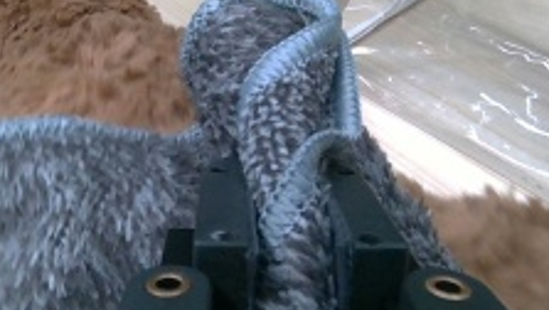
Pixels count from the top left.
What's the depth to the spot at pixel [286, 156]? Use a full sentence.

The scene depth at the spot at pixel [286, 156] is 0.10 m.

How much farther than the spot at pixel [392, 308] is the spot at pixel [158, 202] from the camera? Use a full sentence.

The camera's distance to the spot at pixel [158, 202] is greater than its distance to the spot at pixel [392, 308] by 0.04 m.

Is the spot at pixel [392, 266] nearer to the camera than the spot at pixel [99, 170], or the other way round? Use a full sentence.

In the depth comparison of the spot at pixel [99, 170] and the spot at pixel [392, 266], the closer one is the spot at pixel [392, 266].

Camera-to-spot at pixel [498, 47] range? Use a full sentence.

Seen from the camera, the spot at pixel [498, 47] lies at a depth of 0.35 m.

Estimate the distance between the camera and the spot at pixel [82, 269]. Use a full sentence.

The range from the camera to the spot at pixel [82, 269] is 0.09 m.

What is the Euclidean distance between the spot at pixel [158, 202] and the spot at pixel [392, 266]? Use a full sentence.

The estimated distance from the spot at pixel [392, 266] to the spot at pixel [158, 202] is 0.05 m.

